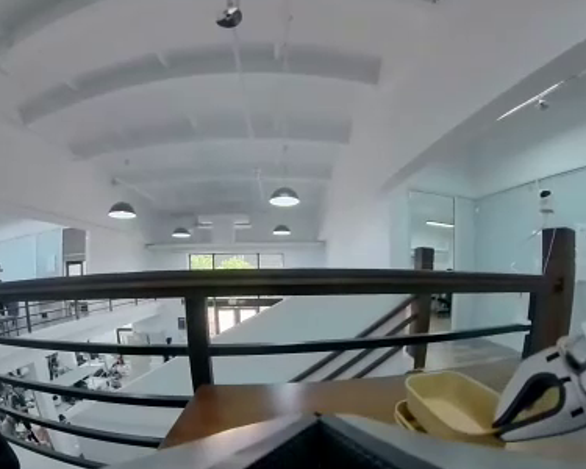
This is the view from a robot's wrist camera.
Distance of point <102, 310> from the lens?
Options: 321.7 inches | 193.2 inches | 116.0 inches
193.2 inches
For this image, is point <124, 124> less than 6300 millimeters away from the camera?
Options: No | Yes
Yes
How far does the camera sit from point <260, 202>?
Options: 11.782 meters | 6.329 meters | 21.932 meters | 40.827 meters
6.329 meters
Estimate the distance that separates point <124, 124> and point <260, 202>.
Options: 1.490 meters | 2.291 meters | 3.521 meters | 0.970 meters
3.521 meters
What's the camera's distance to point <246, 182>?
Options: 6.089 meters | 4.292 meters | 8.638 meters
6.089 meters
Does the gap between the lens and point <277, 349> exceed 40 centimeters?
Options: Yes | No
Yes
